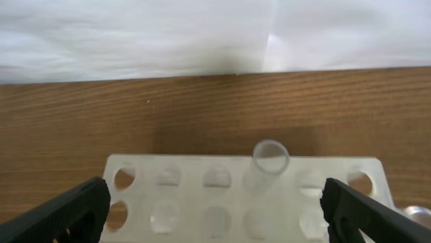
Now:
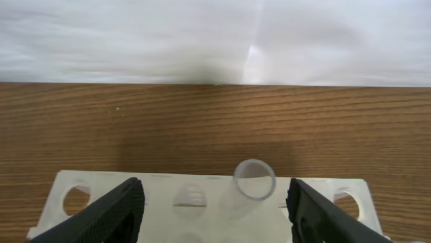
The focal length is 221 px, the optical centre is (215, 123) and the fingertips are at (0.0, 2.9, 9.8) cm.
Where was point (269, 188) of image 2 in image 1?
[283, 164]
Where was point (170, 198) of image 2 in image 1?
[199, 177]
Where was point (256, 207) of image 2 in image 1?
[274, 182]
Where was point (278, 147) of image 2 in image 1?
[299, 132]
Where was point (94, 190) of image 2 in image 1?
[138, 171]
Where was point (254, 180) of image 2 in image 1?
[272, 159]
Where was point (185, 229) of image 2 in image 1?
[214, 203]
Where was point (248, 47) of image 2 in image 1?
[267, 36]
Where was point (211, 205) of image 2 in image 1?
[236, 182]
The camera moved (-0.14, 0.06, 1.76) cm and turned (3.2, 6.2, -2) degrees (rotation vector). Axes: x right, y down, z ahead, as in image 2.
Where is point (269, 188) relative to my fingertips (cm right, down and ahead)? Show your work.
Same point in image 1: (283, 164)
Lens distortion: small, but the parallax is too slight for a reliable depth
Estimated depth ≈ 12.4 cm
Right of the camera = (x - centre x) · depth / focal length = (269 - 215) · 12.4 / 221 = 3.0 cm
Down from the camera = (y - centre y) · depth / focal length = (188 - 123) · 12.4 / 221 = 3.6 cm
Offset = (right, down, depth) - fingertips = (3.0, 3.6, 12.4) - (0.0, 2.9, 9.8) = (3.0, 0.7, 2.6) cm
If I closed now, would that point be between the fingertips? no
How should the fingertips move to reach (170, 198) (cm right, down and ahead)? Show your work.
Same point in image 1: (199, 177)
Lens distortion: small
With the camera's turn undone = (199, 177) rotated by (-3.2, -6.2, 2) degrees = (172, 190)
Disparity in y = 190 - 198 = -8 px, too small to triangulate
Estimated depth ≈ 12.1 cm
Right of the camera = (x - centre x) · depth / focal length = (170 - 215) · 12.1 / 221 = -2.5 cm
Down from the camera = (y - centre y) · depth / focal length = (198 - 123) · 12.1 / 221 = 4.1 cm
Offset = (right, down, depth) - fingertips = (-2.5, 4.1, 12.1) - (0.0, 2.9, 9.8) = (-2.5, 1.2, 2.3) cm
If I closed now, would that point be between the fingertips? no
